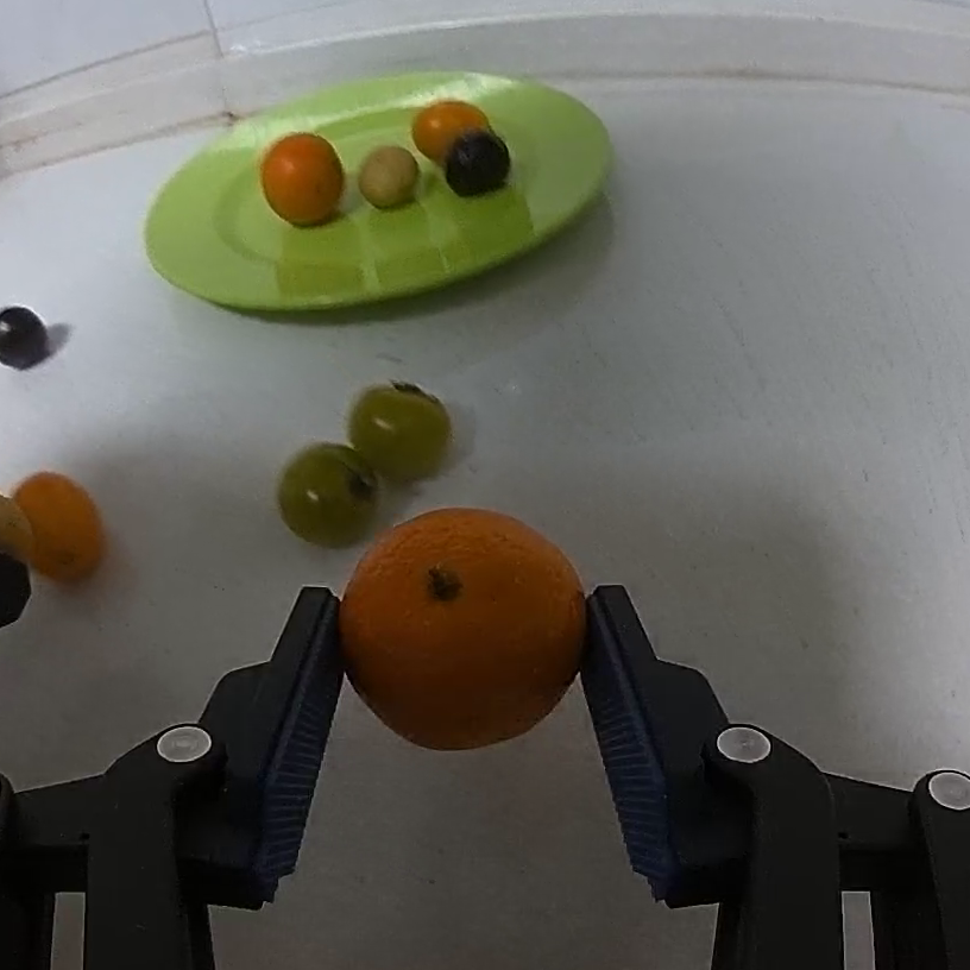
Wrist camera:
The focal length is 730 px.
<question>If I poke the plate located at (215, 243) on its left side, will it slide toward the centre of the photo?</question>
<answer>yes</answer>
<question>Want the plate located at (215, 243) farther from the image centre? Push it from which side, left or right?</question>
<answer>right</answer>
